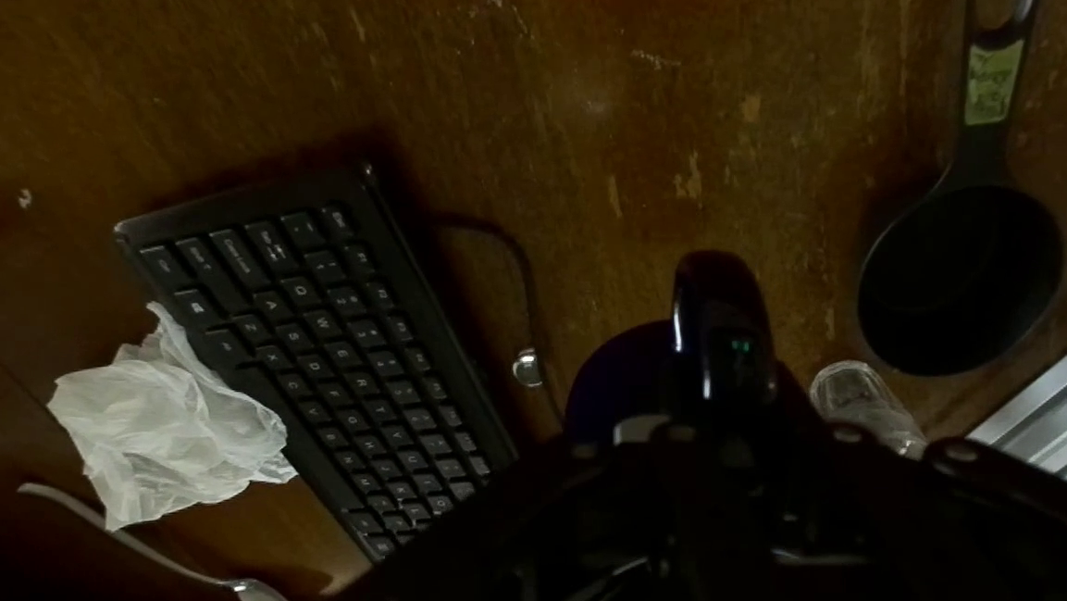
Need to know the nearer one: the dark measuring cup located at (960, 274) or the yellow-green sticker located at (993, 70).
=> the yellow-green sticker
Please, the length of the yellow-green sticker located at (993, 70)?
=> ~2.4 centimeters
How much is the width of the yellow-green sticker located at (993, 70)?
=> ~1.6 centimeters
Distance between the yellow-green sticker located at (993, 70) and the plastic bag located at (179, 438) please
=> ~42.4 centimeters
